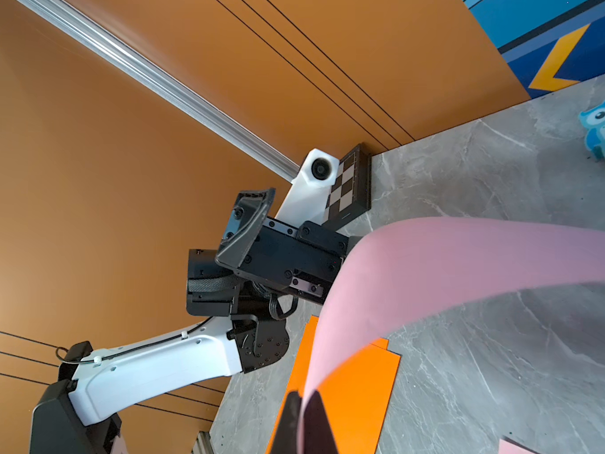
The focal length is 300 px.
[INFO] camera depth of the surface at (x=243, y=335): 35.6 cm
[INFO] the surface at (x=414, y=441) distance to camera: 32.8 cm
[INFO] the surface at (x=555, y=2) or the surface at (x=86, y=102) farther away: the surface at (x=86, y=102)
